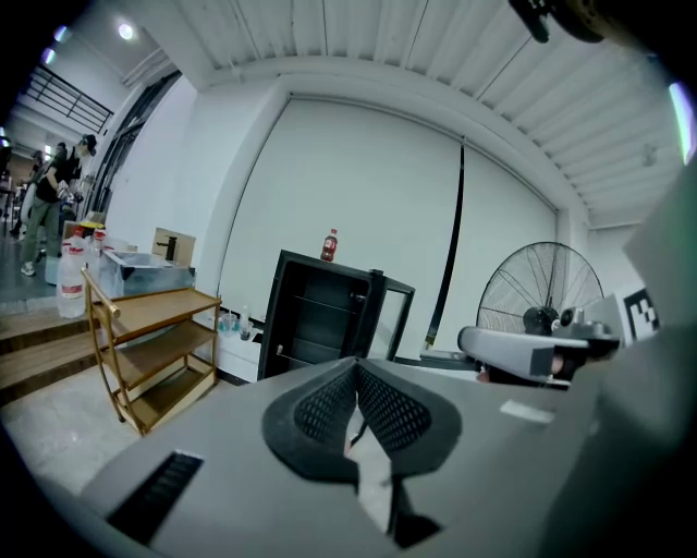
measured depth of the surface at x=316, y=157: 1132 mm
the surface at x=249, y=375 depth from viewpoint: 968 mm
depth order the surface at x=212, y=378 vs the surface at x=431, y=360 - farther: the surface at x=431, y=360
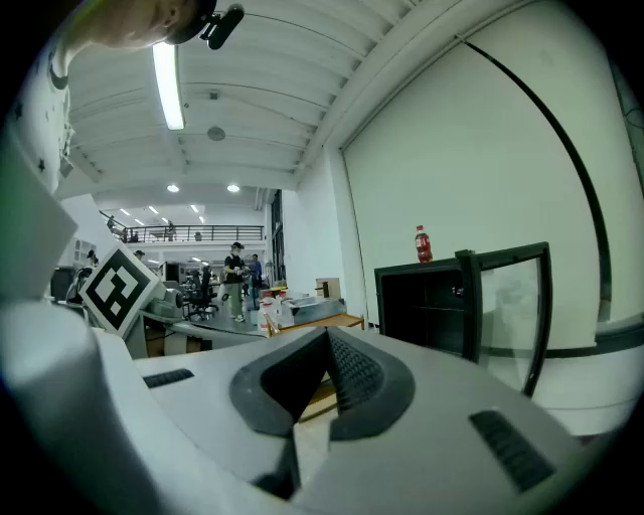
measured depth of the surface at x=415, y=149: 937 mm
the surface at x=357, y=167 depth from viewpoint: 1543 mm
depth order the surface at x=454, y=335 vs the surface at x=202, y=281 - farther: the surface at x=202, y=281
